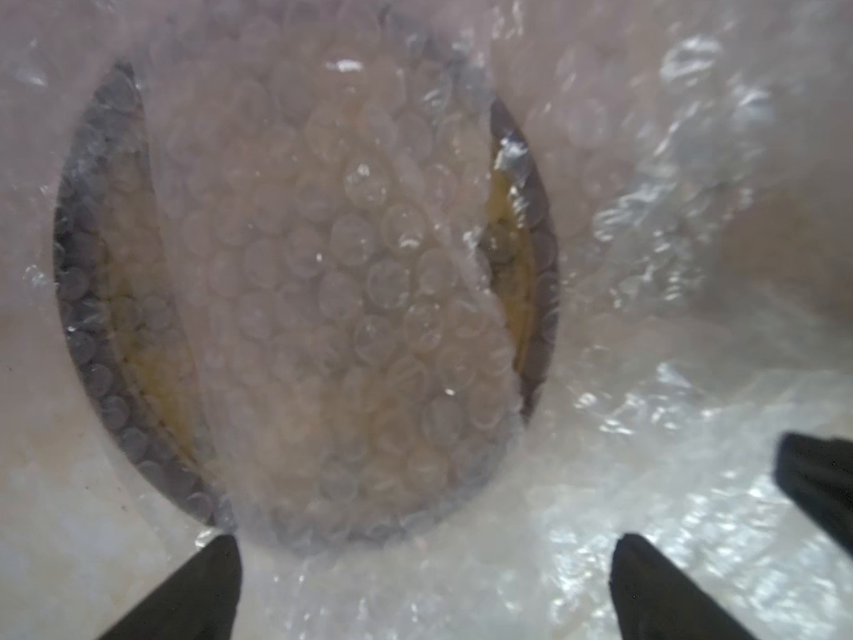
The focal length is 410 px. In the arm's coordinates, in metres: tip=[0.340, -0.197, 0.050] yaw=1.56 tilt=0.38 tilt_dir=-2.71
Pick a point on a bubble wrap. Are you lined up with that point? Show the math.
Bubble wrap: pixel (759, 117)
Going straight down, the gripper lands at: (444, 473)
Offset right in the picture ≈ 0.081 m
Offset up in the picture ≈ 0.098 m
Picture right, in the arm's axes = (cos(yaw), sin(yaw)) = (cos(1.56), sin(1.56)) = (0.011, 1.000)
Picture up, in the arm's axes = (-sin(yaw), cos(yaw)) = (-1.000, 0.011)
Move = offset right × picture right + offset up × picture up = 0.081 × (0.011, 1.000) + 0.098 × (-1.000, 0.011) = (-0.097, 0.082) m
Target = tip + move = (0.340, -0.197) + (-0.097, 0.082) = (0.243, -0.115) m
Length of the move = √((-0.097)² + 0.082²) = 0.127 m
Lined up (within 0.02 m)? 0.127 ≥ 0.02, so no
